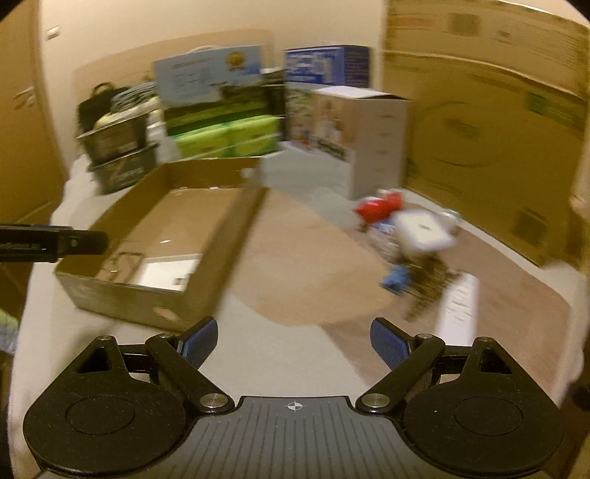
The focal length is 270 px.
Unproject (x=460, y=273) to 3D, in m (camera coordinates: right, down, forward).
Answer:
(0.213, 0.024, 0.310)

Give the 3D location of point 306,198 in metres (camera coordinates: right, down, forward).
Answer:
(0.021, -0.099, 0.478)

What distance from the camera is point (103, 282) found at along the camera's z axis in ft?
0.763

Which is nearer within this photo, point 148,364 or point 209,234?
point 148,364

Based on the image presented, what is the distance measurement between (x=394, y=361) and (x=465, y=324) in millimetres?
192

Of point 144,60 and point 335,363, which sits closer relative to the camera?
point 335,363

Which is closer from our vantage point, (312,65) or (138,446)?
(138,446)

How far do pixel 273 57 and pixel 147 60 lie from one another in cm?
88.0

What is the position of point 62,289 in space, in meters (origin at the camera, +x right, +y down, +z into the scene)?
(-0.361, 0.054, 0.313)

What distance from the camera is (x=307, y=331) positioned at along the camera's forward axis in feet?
0.876

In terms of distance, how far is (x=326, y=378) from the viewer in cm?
22.7

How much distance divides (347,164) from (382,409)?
430mm

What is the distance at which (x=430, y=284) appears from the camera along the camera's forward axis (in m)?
0.288

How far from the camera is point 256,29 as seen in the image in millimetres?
1409

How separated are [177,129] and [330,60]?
1.254 ft

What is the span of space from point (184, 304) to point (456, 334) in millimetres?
260

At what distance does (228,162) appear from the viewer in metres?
0.483

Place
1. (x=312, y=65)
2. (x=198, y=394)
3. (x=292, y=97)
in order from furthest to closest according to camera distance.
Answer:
(x=292, y=97), (x=312, y=65), (x=198, y=394)

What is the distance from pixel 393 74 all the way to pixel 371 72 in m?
0.087

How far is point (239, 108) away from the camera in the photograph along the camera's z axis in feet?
2.024

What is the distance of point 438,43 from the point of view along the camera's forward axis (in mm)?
301

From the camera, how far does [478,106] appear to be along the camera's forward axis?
302 millimetres

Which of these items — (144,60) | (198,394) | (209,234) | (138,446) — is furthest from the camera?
(144,60)
